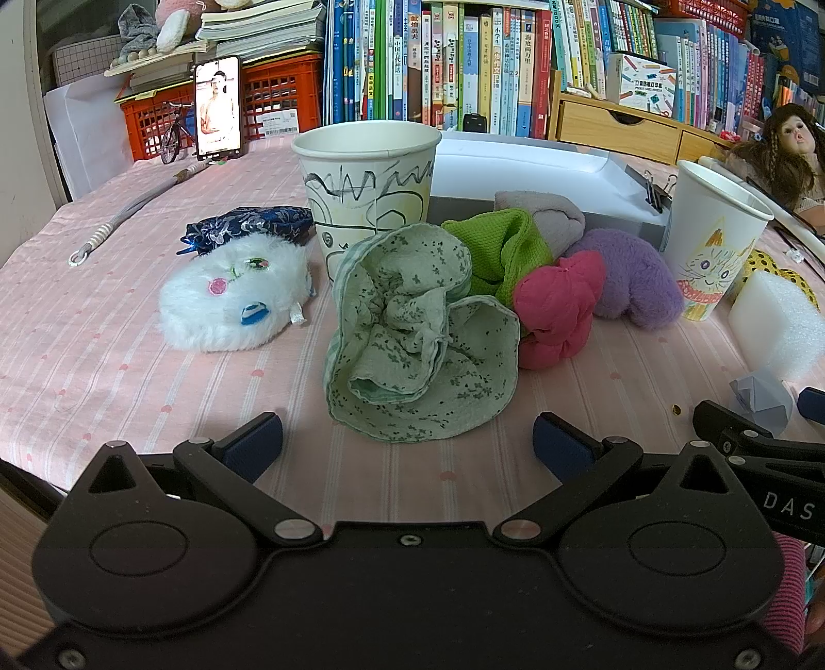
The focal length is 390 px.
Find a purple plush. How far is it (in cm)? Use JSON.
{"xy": [634, 281], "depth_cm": 18.7}
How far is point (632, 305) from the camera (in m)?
0.185
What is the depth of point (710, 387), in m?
0.159
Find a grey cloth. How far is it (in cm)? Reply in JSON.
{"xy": [549, 217], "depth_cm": 19.6}
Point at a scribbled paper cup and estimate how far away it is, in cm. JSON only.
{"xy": [366, 191], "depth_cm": 16.0}
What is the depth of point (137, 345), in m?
0.182
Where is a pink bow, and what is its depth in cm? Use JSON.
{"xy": [560, 307], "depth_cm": 13.1}
